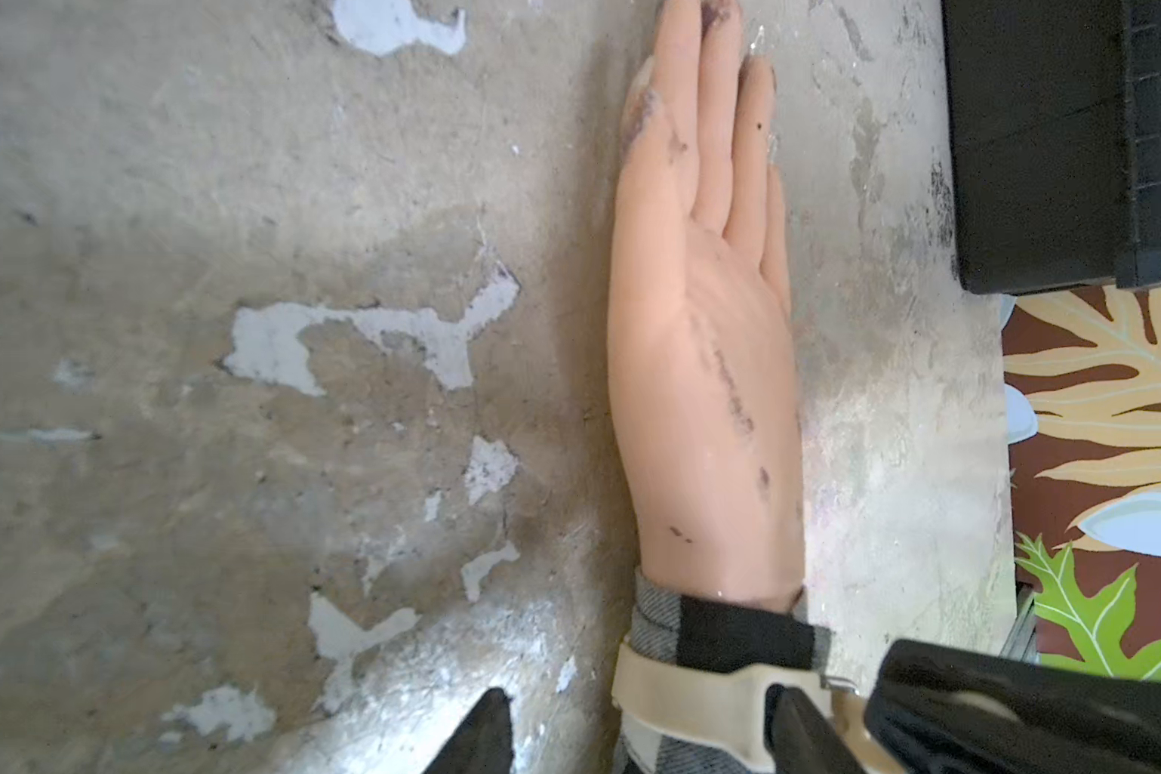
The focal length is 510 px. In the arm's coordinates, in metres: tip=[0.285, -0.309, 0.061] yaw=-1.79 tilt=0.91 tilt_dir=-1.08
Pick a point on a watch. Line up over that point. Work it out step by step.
Watch: pixel (684, 679)
Spot straight below the gripper: (515, 650)
Error right in the image: about 0.027 m
Error up in the image: about -0.004 m
Image right, in the arm's axes = (cos(yaw), sin(yaw)) = (cos(-1.79), sin(-1.79)) = (-0.217, -0.976)
Image up, in the arm's axes = (-sin(yaw), cos(yaw)) = (0.976, -0.217)
Move = error right * image right + error up * image up = 0.027 * (-0.217, -0.976) + (-0.004) * (0.976, -0.217) = (-0.010, -0.025) m
New position = tip + move = (0.285, -0.309) + (-0.010, -0.025) = (0.275, -0.334) m
Distance to move = sqrt((-0.010)^2 + (-0.025)^2) = 0.027 m
Lined up before moving (within 0.02 m)? 0.027 >= 0.02, so no
